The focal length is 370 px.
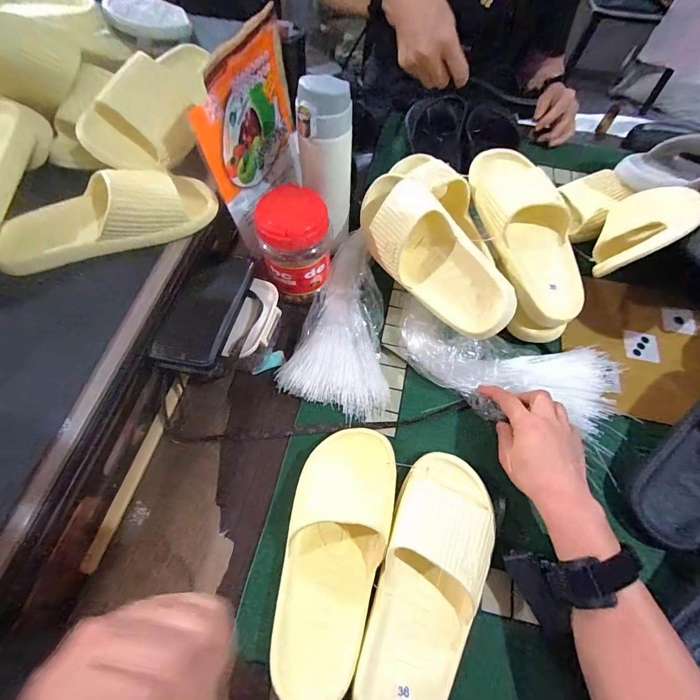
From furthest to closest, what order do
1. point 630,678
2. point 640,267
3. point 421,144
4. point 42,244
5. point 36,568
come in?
point 421,144, point 640,267, point 42,244, point 36,568, point 630,678

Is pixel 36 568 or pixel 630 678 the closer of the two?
pixel 630 678

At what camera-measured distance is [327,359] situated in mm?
459

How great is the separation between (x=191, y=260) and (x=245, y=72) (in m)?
0.222

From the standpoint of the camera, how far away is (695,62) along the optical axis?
1.687 metres

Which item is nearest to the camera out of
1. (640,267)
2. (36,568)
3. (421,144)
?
(36,568)

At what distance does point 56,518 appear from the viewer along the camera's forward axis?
0.337m

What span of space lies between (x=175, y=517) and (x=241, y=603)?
0.115 m

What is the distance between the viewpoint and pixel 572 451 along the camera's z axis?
373mm

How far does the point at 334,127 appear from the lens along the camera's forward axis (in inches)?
16.43

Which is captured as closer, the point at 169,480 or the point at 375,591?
the point at 375,591

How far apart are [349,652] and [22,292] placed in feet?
1.712

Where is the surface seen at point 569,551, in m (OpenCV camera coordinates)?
(0.193, 0.177, 0.327)

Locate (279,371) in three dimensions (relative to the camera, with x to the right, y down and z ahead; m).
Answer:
(-0.086, 0.027, 0.455)

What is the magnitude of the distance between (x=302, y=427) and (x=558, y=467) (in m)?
0.274

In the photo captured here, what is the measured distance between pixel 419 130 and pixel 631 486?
62.9 cm

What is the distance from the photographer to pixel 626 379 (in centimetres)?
49.2

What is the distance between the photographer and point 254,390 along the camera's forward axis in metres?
0.472

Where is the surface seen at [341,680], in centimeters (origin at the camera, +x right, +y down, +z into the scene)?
(-0.7, 28.8, 32.4)

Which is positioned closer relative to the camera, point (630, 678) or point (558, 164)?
point (630, 678)

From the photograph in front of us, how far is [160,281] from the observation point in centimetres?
42.6

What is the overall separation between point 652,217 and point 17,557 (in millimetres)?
773

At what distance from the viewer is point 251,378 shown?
0.479m
